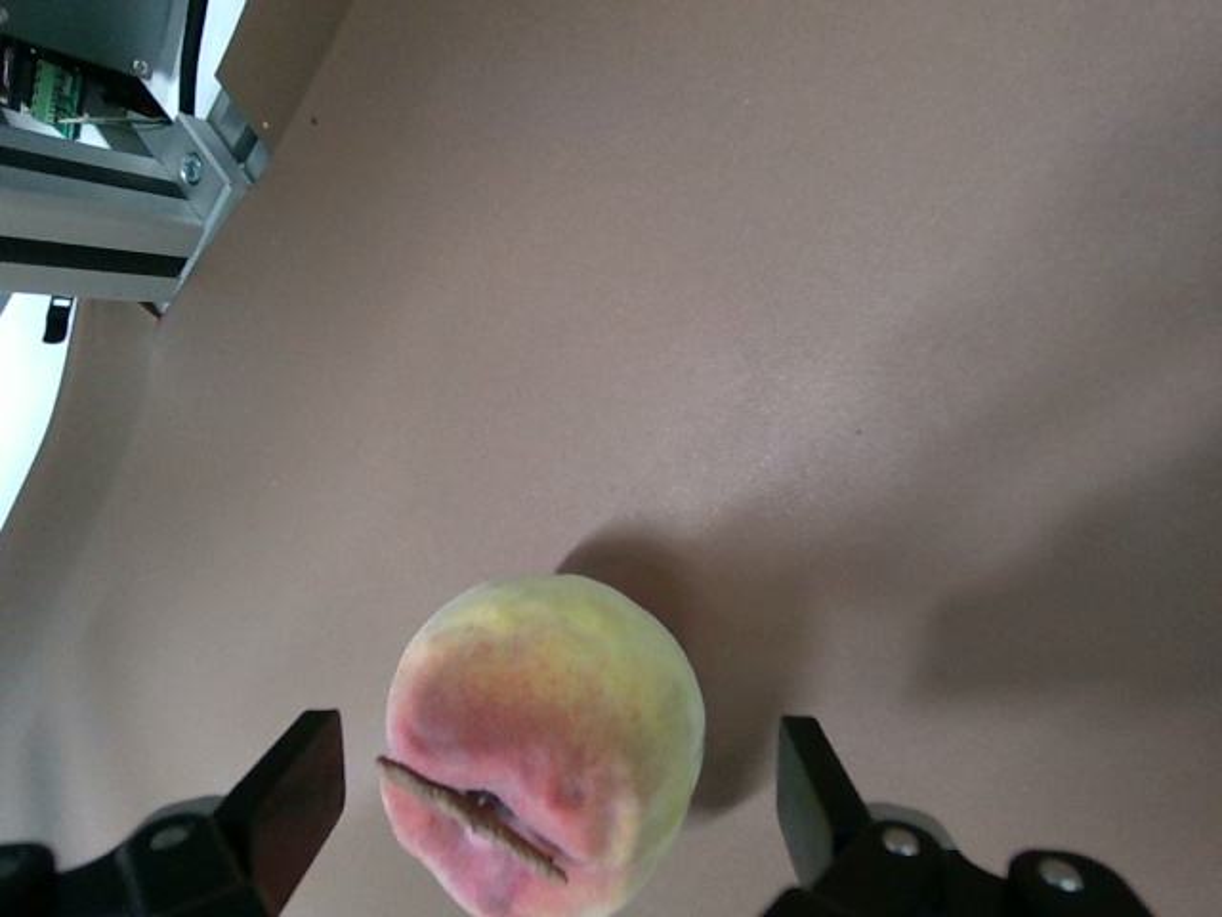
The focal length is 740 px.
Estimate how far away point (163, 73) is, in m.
0.290
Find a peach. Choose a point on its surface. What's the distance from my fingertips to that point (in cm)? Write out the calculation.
Where the fingertips would meet: pixel (567, 730), depth ≈ 16.4 cm
Peach: pixel (545, 711), depth ≈ 15.2 cm
Ahead = object depth - fingertip depth = 15.2 - 16.4 = -1.2 cm
Right of the fingertips ≈ -0.4 cm
Down from the fingertips ≈ -0.8 cm
Straight-line distance = sqrt(ahead^2 + right^2 + down^2) = sqrt((-1.2)^2 + (-0.4)^2 + (-0.8)^2) = 1.5 cm
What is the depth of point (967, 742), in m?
0.175
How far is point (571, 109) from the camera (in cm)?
20.8
